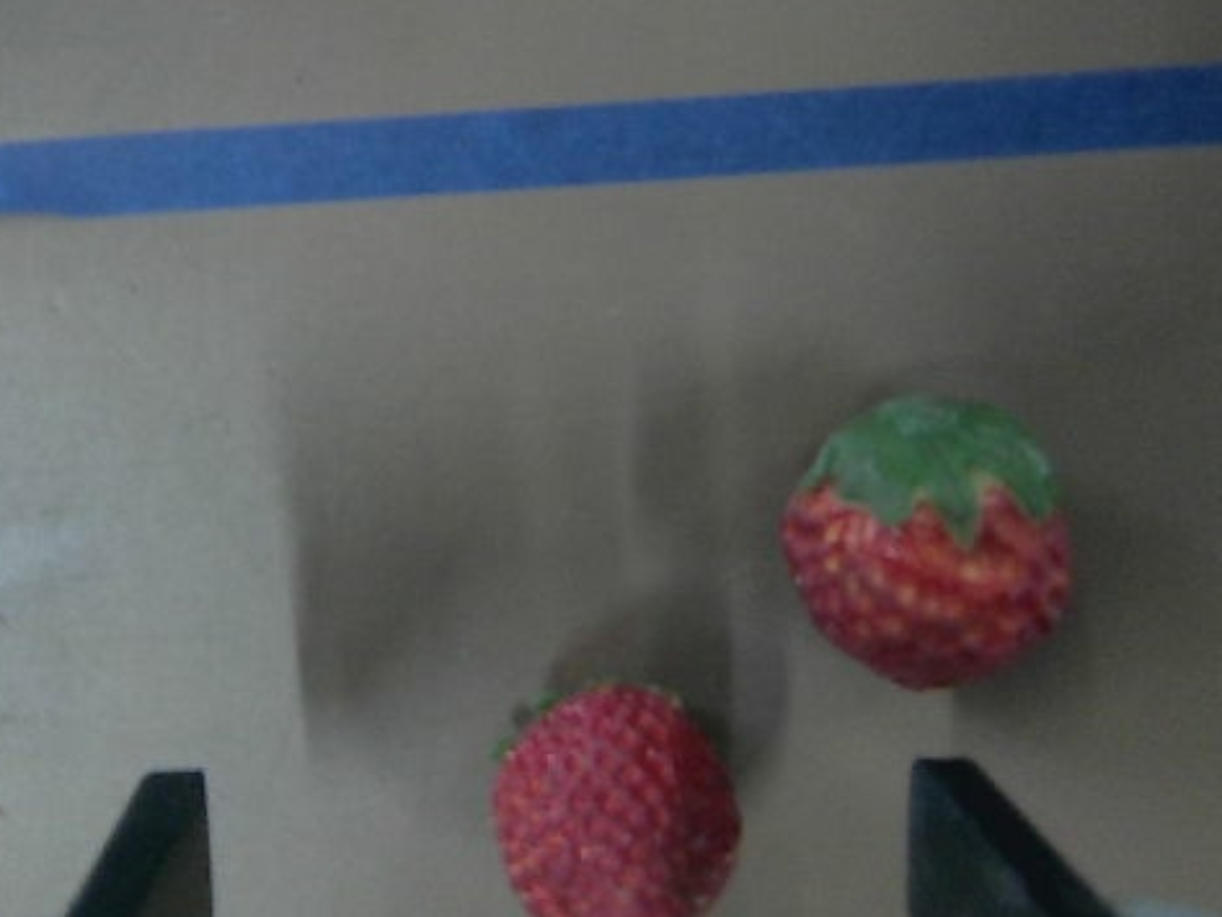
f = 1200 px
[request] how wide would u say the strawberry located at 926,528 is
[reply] 0.031 m
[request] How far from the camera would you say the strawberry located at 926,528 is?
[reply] 0.132 m
